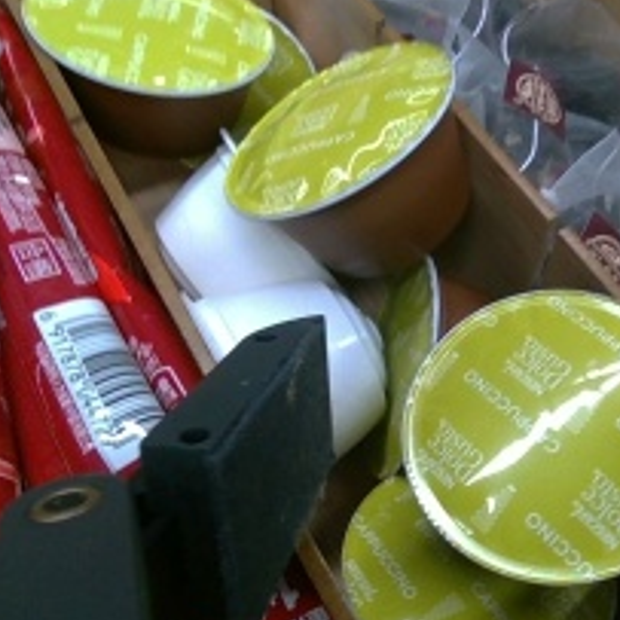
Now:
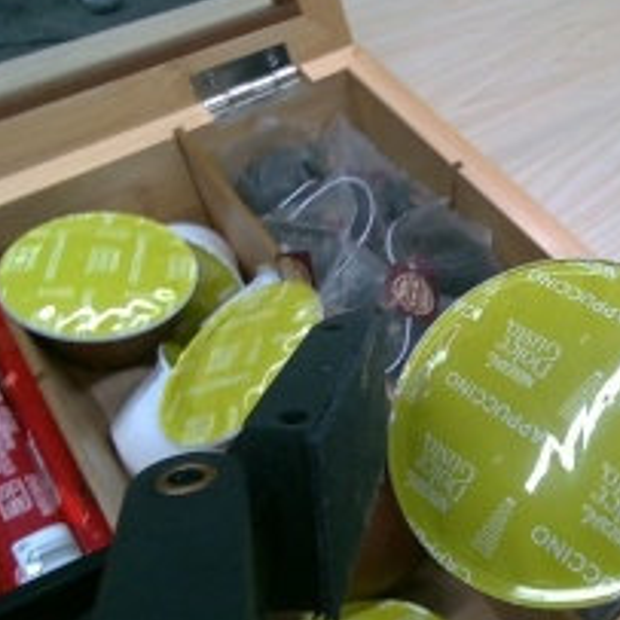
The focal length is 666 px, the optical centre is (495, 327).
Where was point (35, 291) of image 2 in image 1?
[73, 25]
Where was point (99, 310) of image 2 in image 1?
[153, 60]
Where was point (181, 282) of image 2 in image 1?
[255, 50]
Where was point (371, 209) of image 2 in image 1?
[484, 2]
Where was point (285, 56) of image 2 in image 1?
out of view
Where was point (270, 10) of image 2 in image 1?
out of view
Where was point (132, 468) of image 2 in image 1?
[182, 267]
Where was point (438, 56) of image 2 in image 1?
out of view
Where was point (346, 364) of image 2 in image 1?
on the gripper
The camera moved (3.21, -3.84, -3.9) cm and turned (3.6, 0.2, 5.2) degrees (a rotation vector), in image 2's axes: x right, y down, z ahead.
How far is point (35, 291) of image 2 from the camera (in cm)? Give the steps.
In image 1: (73, 25)
Lens distortion: small
Corrected for the turn = (73, 25) rotated by (-3.6, -0.2, -5.2) degrees = (57, 112)
Shift in y = 112 - 291 = -179 px
Pixels from centre = 112 - 327 = -215 px
Depth = (focal length · move down - pixels from centre · move ahead) / shift = (666 · (-3.84) - (-215) · (-3.9)) / (-179) = (-2557.44 - 838.5) / (-179) = -3395.94 / (-179) = 19.0 cm
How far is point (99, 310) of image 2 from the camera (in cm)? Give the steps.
In image 1: (153, 60)
Lens distortion: small
Corrected for the turn = (153, 60) rotated by (-3.6, -0.2, -5.2) degrees = (137, 138)
Shift in y = 138 - 310 = -172 px
Pixels from centre = 138 - 327 = -189 px
Depth = (focal length · move down - pixels from centre · move ahead) / shift = (666 · (-3.84) - (-189) · (-3.9)) / (-172) = (-2557.44 - 737.1) / (-172) = -3294.54 / (-172) = 19.2 cm
